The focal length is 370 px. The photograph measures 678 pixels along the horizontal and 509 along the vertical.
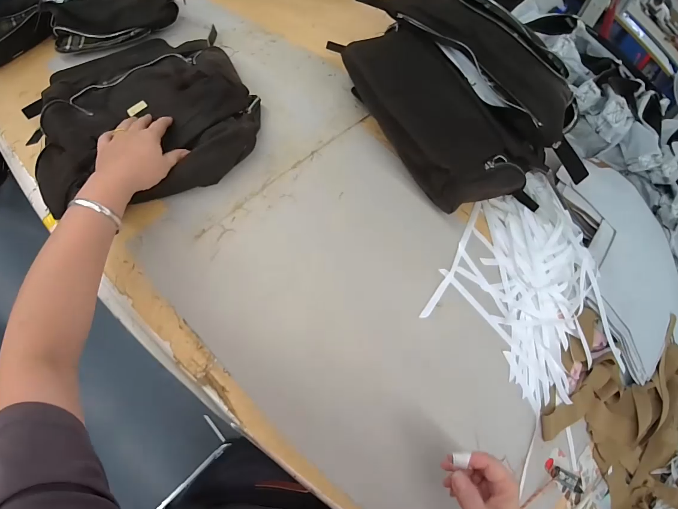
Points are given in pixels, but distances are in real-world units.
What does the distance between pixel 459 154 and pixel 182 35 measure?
1.678ft

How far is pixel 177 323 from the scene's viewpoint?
14.52 inches

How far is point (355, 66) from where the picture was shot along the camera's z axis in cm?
45.7

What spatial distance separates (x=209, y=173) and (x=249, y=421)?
0.291 meters

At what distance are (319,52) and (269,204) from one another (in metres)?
0.325

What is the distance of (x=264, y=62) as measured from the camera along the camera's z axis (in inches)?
21.39

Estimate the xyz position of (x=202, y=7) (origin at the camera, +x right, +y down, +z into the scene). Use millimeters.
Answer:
(-252, -518, 602)

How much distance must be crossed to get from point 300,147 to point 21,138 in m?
0.458

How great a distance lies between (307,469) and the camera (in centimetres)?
32.9

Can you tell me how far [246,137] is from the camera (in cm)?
42.1

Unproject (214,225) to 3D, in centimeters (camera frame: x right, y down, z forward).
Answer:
(-14.7, -3.5, 42.2)

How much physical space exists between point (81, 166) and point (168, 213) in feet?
0.415

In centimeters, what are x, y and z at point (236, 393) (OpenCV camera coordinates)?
(-10.3, 14.3, 35.3)

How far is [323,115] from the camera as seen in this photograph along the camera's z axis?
0.520m

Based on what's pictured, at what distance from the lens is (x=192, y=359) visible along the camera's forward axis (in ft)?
1.165

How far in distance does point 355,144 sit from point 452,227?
7.03 inches

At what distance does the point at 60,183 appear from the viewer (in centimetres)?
35.7

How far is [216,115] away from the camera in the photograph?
1.401 feet
